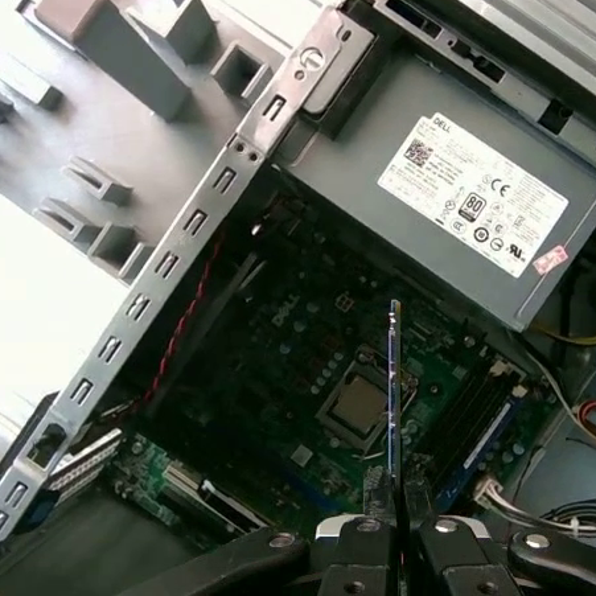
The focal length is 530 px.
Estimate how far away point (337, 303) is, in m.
0.369
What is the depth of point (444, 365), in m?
0.379
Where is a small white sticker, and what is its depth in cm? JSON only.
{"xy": [494, 206], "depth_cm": 23.7}
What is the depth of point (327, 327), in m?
0.379
